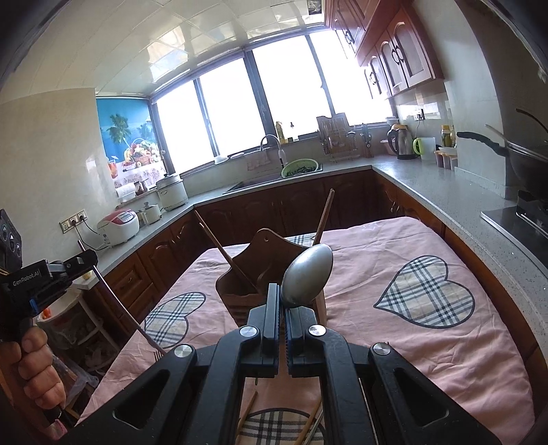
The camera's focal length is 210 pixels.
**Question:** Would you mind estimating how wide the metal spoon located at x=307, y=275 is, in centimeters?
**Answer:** ~2.0 cm

